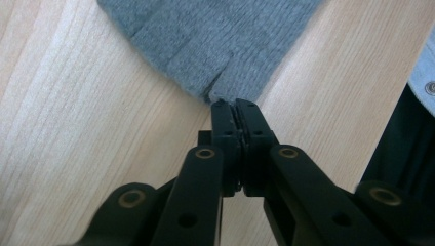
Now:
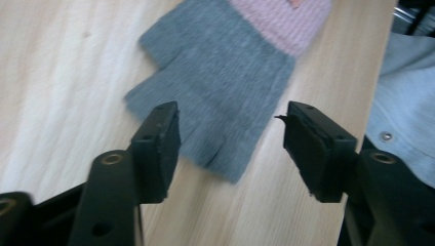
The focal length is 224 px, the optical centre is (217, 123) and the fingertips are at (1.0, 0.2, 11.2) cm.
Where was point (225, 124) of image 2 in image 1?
[233, 37]
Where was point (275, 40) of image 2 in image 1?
out of view
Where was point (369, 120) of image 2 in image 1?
[417, 65]
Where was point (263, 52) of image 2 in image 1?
out of view
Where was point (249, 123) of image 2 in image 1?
[266, 42]
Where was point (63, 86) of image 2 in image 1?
out of view
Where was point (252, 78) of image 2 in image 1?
out of view
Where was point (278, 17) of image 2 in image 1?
out of view
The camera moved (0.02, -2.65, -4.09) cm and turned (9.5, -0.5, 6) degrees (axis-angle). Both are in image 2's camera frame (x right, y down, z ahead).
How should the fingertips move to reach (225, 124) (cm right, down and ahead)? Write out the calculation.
Match in image 1: (233, 37)
Lens distortion: small
Corrected for the turn = (233, 37) rotated by (-9.5, 0.5, -6) degrees = (227, 76)
Parallax in y = 76 - 124 = -48 px
Pixels from centre = 76 - 123 = -47 px
Depth = (focal length · move down - pixels from centre · move ahead) / parallax = (224 · (-2.65) - (-47) · (-4.09)) / (-48) = (-593.6 - 192.23) / (-48) = -785.83 / (-48) = 16.4 cm
Right of the camera = (x - centre x) · depth / focal length = (225 - 217) · 16.4 / 224 = 0.6 cm
Down from the camera = (y - centre y) · depth / focal length = (124 - 123) · 16.4 / 224 = 0.1 cm
Offset = (right, down, depth) - fingertips = (0.6, 0.1, 16.4) - (1.0, 0.2, 11.2) = (-0.4, -0.1, 5.2) cm
Between the fingers? no
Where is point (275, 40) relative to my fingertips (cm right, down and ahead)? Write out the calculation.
Match in image 1: out of view, so can't triangulate
Depth ≈ 17.4 cm
Right of the camera = (x - centre x) · depth / focal length = (275 - 217) · 17.4 / 224 = 4.5 cm
Down from the camera = (y - centre y) · depth / focal length = (40 - 123) · 17.4 / 224 = -6.4 cm
Offset = (right, down, depth) - fingertips = (4.5, -6.4, 17.4) - (1.0, 0.2, 11.2) = (3.5, -6.6, 6.2) cm
Between the fingers? no
